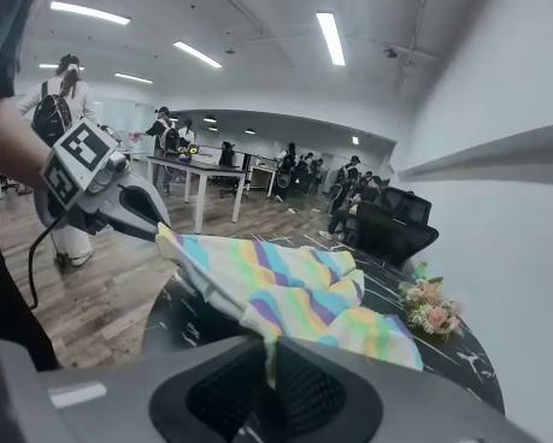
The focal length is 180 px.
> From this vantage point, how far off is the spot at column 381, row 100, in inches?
Roughly 121.9 in from the viewpoint.
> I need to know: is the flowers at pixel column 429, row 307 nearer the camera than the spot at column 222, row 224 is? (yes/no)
yes
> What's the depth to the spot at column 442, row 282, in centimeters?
I'd say 33.1 cm.
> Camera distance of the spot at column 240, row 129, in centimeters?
It's 504.9 cm away.
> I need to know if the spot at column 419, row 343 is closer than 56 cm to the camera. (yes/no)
yes
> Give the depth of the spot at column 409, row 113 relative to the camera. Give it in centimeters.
It's about 294.7 cm away.
